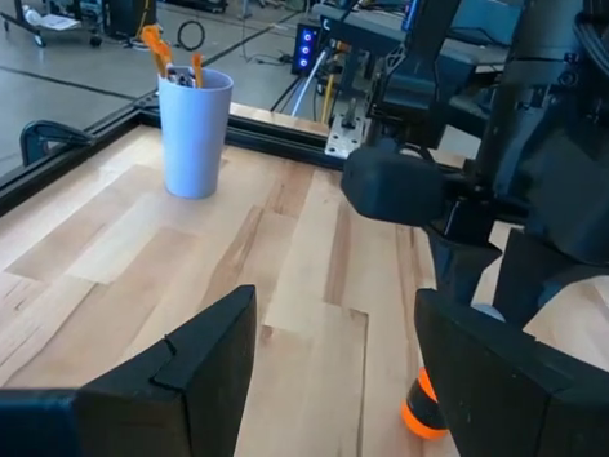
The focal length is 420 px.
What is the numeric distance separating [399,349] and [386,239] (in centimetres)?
16.3

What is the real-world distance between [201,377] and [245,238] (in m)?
0.375

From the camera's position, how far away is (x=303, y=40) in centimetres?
356.9

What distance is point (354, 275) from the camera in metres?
0.420

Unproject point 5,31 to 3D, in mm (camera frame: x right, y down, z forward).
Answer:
(-2588, -1704, 3554)

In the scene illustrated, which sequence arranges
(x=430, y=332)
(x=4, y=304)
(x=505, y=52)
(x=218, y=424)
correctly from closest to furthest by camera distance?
(x=218, y=424)
(x=430, y=332)
(x=4, y=304)
(x=505, y=52)

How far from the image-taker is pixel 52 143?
0.492 meters

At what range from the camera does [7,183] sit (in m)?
0.409

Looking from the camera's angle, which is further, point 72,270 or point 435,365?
point 72,270

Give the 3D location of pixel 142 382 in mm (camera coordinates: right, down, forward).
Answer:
(-23, 22, 60)

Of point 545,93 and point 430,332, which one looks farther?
point 545,93

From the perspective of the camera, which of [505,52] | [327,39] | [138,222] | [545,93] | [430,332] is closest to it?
[430,332]

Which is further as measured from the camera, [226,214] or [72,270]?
[226,214]

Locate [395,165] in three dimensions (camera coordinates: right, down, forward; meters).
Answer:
(0.041, -0.028, 0.190)

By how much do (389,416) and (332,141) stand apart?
435 millimetres

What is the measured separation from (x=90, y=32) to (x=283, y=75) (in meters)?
1.778

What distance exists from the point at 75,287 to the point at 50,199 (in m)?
0.142

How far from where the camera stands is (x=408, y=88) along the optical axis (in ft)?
1.732

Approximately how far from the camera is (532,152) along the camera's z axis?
0.640ft

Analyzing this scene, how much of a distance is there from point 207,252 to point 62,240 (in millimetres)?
132

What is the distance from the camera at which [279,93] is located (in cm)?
339.3

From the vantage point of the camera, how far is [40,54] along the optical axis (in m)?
3.235

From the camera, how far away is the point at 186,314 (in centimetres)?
33.8
